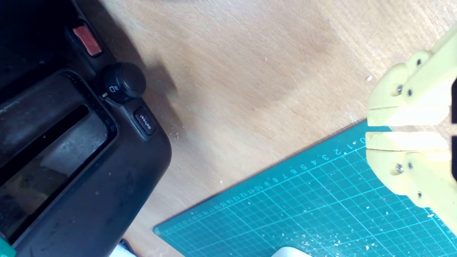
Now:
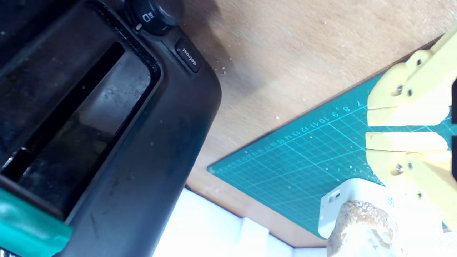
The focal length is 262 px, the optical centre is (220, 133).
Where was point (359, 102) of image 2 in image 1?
[285, 175]
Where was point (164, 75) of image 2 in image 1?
[120, 135]
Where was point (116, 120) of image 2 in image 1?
[69, 169]
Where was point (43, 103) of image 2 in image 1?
[9, 147]
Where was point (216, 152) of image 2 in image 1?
[164, 211]
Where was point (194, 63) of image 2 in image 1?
[149, 127]
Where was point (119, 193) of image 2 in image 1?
[57, 235]
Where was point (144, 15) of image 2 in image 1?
[110, 87]
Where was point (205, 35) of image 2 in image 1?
[163, 106]
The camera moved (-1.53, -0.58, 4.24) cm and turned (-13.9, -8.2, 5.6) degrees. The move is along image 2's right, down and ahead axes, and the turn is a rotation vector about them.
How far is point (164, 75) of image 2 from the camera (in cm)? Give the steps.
Match in image 1: (120, 135)
Lens distortion: small
Corrected for the turn = (120, 135) rotated by (13.9, 8.2, -5.6) degrees = (157, 80)
Shift in x = 157 - 164 = -7 px, too small to triangulate
Depth by eye: about 20.7 cm
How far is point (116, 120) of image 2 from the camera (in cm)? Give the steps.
Match in image 1: (69, 169)
Lens distortion: small
Corrected for the turn = (69, 169) rotated by (13.9, 8.2, -5.6) degrees = (117, 117)
Shift in y = 117 - 120 = -3 px, too small to triangulate
Depth by eye: about 17.3 cm
